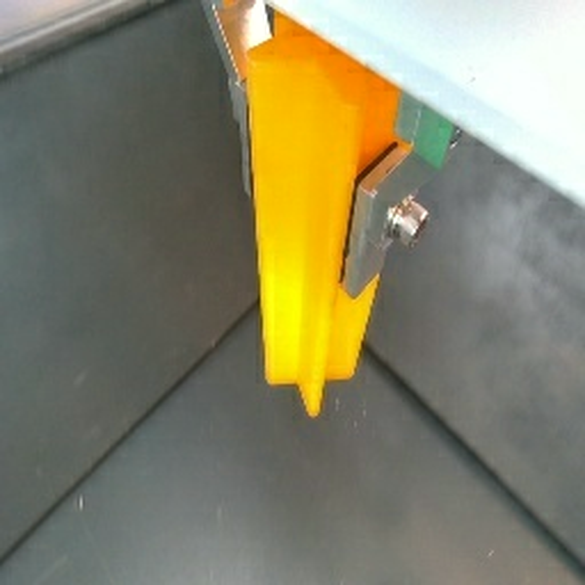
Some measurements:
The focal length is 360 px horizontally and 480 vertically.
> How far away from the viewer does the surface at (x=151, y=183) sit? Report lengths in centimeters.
~29.5 centimeters
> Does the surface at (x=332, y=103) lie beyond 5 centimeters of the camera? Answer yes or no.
Yes
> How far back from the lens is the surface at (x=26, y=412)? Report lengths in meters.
~0.255 meters
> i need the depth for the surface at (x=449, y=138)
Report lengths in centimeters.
~9.4 centimeters
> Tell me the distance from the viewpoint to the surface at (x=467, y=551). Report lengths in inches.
~10.9 inches
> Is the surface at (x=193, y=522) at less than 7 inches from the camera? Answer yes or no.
No
